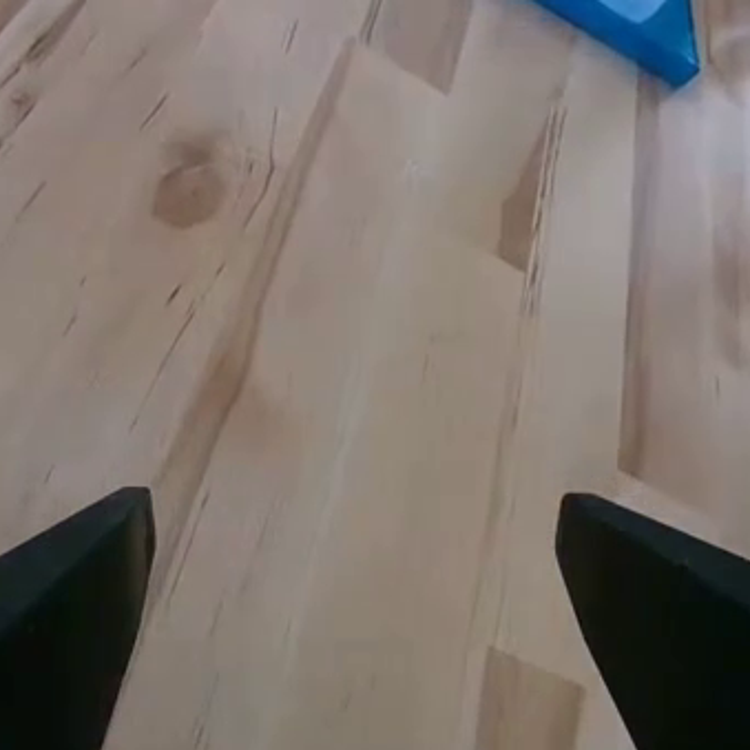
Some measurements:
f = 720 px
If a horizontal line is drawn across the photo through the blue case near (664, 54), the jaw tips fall below it.
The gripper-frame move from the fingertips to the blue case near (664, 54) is 157 millimetres right, 96 millimetres up and 271 millimetres forward.
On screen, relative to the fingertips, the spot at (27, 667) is lower.
